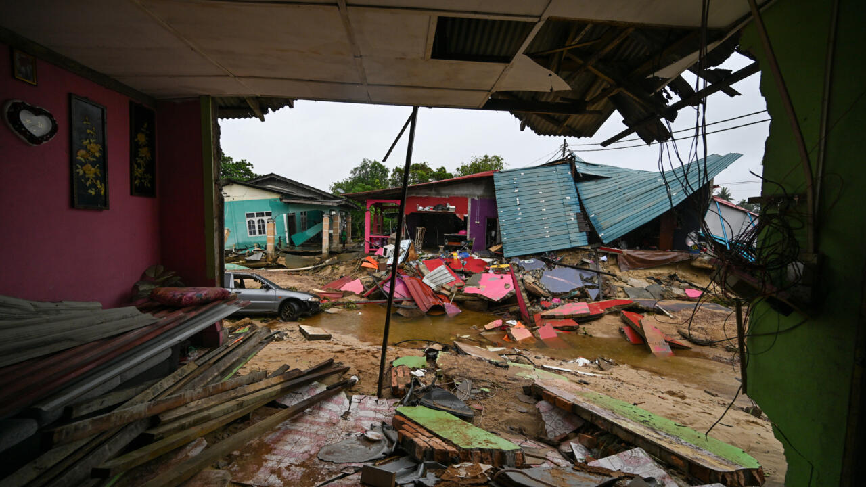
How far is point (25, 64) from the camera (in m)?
2.578
